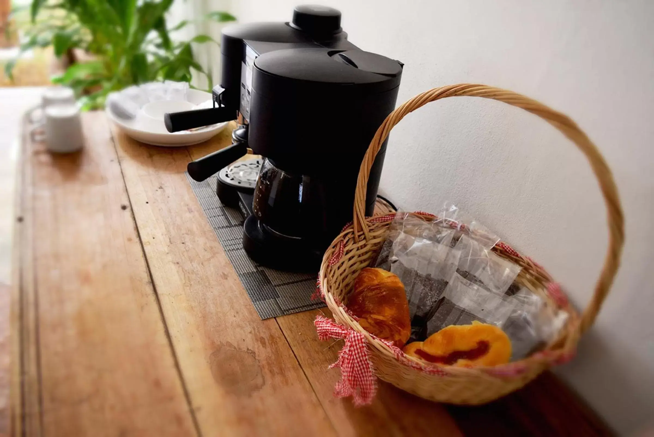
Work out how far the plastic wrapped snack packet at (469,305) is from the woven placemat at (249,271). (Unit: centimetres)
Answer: approx. 29.2 centimetres
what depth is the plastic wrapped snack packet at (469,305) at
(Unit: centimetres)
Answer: approx. 74.8 centimetres
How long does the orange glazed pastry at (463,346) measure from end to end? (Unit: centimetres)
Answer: approx. 11.0 centimetres
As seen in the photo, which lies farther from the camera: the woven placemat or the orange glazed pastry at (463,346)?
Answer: the woven placemat
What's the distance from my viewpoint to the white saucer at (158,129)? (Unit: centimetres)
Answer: approx. 112.6 centimetres
